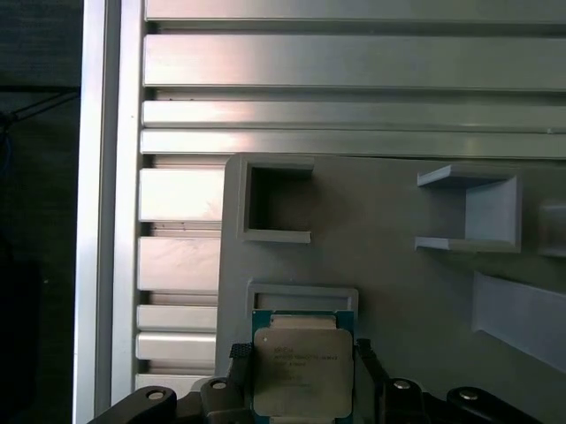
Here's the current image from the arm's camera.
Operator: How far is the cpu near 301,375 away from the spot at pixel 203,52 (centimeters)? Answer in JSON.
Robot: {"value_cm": 18.2}
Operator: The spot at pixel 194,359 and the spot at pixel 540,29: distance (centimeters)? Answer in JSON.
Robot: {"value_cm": 27.9}
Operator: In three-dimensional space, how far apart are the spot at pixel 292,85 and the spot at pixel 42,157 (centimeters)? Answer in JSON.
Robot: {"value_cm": 115.5}
